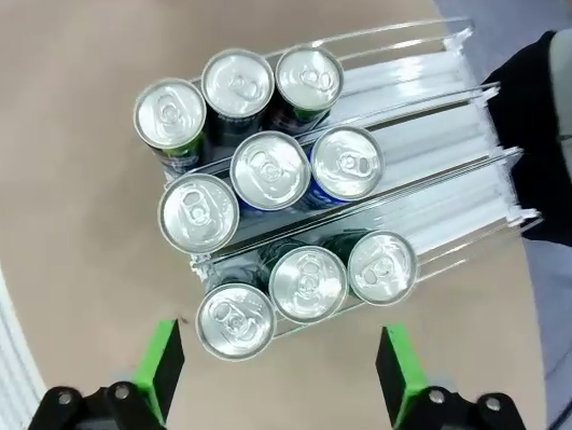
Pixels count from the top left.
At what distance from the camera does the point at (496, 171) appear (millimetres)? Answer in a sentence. From the lens, the point at (496, 171) is about 418 millimetres away.
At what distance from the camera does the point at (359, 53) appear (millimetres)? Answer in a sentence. From the lens, the point at (359, 53) is about 407 millimetres away.
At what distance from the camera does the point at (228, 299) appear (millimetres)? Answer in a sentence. From the lens, the point at (228, 299) is about 237 millimetres away.
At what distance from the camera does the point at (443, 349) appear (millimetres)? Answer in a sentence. From the lens, the point at (443, 349) is about 403 millimetres away.
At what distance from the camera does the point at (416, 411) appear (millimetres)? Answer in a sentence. From the lens, the point at (416, 411) is about 87 millimetres away.
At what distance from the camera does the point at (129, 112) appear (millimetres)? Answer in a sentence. From the lens, the point at (129, 112) is about 373 millimetres away.
